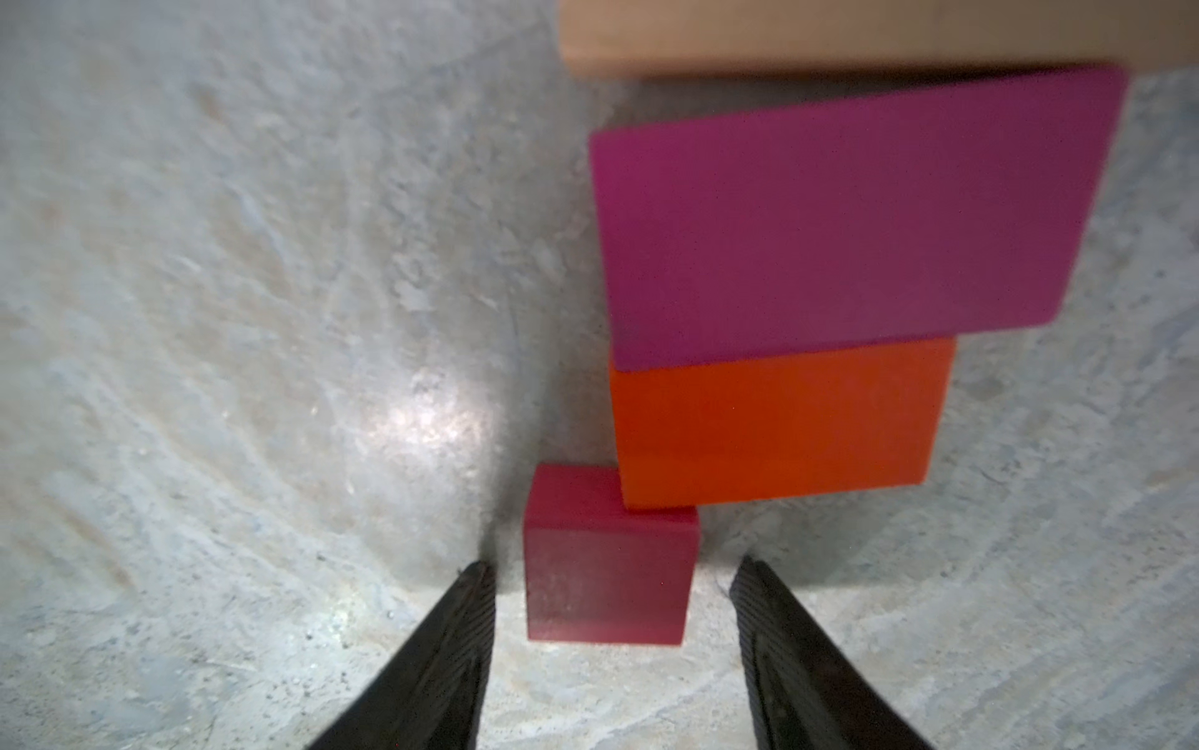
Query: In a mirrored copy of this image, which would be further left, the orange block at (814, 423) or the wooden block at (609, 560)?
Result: The orange block.
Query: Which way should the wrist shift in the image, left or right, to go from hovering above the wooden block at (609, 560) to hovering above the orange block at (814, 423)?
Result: Right.
